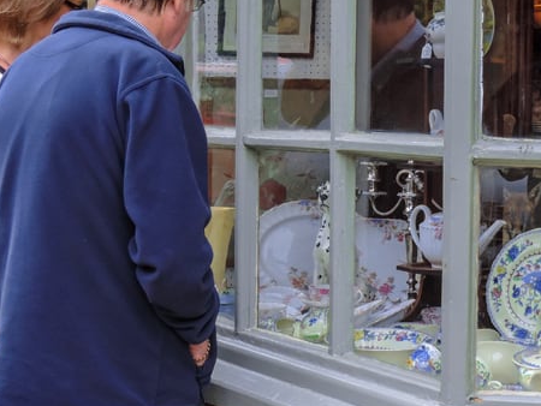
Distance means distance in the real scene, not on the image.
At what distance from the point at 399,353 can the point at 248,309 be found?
0.49 metres

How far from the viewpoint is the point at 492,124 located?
7.58ft

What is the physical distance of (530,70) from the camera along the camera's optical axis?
92.0 inches

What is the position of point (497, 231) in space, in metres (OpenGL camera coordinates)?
(0.46, -0.06, -2.36)

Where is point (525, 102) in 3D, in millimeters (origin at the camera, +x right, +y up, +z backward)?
(515, 202, -2316)

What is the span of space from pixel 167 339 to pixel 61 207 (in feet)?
1.14

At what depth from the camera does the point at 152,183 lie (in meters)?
2.12

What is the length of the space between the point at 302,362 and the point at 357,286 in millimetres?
232

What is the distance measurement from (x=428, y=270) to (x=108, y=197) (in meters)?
0.76

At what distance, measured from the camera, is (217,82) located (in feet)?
10.1

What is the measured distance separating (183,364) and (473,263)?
0.62 metres

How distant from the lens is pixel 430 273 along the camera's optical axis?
8.29 feet

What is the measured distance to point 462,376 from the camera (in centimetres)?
230

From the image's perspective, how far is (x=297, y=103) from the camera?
281 centimetres

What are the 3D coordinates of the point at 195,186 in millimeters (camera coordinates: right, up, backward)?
(-141, 31, -2168)

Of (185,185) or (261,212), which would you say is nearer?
(185,185)

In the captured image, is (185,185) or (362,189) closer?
(185,185)

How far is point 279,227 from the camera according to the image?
9.52 ft

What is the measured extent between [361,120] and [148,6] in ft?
1.85

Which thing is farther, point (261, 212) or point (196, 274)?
point (261, 212)

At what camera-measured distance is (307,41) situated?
278 cm
